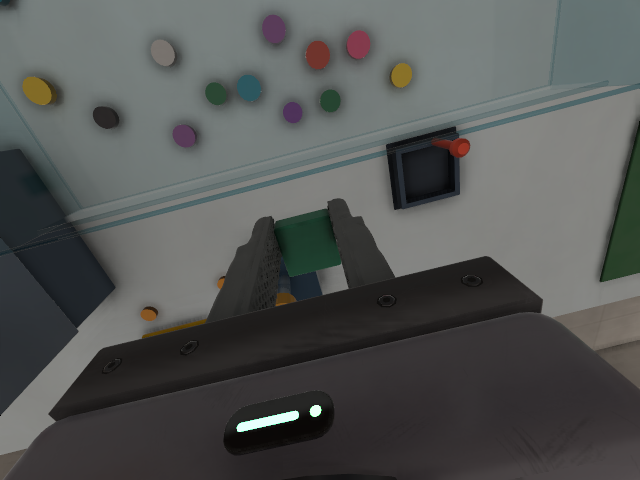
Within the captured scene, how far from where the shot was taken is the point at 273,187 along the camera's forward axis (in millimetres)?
404

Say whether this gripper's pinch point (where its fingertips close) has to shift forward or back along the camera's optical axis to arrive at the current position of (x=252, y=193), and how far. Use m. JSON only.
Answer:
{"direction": "forward", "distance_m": 0.220}

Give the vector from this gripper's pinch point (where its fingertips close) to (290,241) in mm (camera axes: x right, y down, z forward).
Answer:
(-8, 11, -11)

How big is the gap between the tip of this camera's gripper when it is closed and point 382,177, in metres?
0.263

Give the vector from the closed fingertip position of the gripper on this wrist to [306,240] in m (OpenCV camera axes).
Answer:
(0.002, 0.010, -0.011)

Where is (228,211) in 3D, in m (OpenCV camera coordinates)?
(-0.134, -0.042, 0.413)

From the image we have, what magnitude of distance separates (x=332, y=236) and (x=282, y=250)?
0.032 metres

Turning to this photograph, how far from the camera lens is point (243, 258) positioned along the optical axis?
0.133m

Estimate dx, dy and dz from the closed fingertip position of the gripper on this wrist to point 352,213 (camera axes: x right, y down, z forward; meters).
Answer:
(0.060, -0.031, 0.248)

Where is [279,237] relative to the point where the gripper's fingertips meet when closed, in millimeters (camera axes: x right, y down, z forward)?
(-14, 9, -13)

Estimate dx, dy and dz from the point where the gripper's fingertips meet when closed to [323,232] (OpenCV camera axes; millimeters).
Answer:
(13, 5, -12)

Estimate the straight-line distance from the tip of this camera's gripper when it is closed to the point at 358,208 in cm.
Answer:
25.8

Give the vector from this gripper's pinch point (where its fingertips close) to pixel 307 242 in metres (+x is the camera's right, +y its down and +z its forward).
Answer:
(0.003, 0.012, -0.010)

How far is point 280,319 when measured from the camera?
0.072 m

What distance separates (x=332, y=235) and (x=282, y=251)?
0.033 m

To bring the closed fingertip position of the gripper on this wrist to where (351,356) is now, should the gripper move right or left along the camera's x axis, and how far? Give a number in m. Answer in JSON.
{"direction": "right", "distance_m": 0.017}

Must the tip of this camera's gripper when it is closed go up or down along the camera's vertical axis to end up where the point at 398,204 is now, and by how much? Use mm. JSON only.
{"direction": "up", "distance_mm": 44}

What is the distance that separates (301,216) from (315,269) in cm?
3.6

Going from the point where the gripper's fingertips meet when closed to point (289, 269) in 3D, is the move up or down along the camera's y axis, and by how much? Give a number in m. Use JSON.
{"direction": "down", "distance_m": 0.029}

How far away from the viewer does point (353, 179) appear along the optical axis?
0.410m
